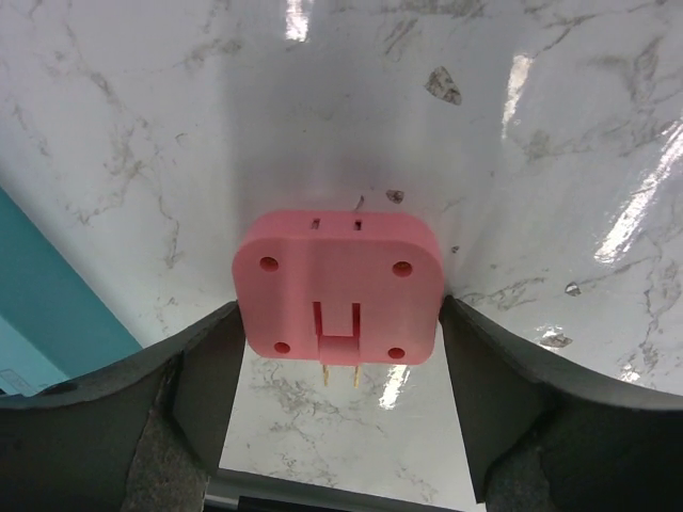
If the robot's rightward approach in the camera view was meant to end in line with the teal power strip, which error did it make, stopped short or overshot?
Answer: overshot
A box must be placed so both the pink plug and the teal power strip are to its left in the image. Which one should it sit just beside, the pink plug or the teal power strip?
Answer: the pink plug
